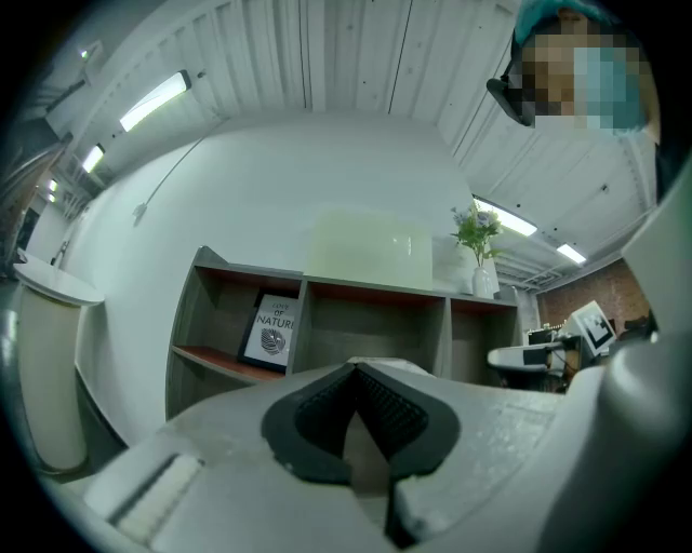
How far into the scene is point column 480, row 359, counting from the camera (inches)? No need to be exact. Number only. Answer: 16
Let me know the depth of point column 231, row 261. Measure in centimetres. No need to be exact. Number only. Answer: 47
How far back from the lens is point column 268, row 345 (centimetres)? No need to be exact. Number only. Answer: 36
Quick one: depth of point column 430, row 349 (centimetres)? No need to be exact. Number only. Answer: 35
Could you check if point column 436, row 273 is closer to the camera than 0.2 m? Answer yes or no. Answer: no
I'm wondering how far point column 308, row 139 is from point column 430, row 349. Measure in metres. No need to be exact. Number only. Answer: 1.14
